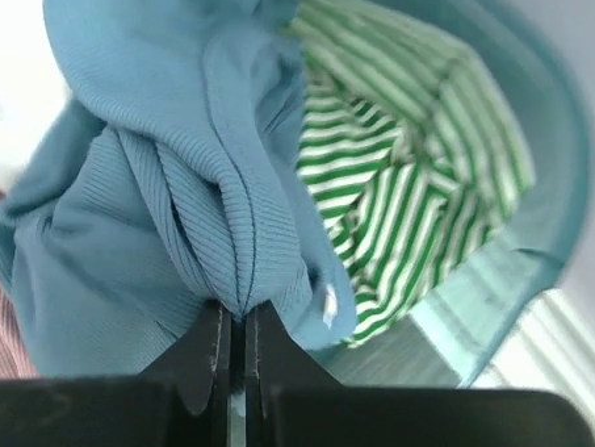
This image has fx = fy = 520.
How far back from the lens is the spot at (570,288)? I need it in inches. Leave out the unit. 13.3
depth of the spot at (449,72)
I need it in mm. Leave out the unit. 249
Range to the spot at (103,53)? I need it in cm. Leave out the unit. 15.5
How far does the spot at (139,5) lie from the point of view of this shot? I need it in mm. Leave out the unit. 171
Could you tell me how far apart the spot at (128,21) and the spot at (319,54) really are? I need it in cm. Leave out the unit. 11.9
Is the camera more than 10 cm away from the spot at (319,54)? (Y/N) Y
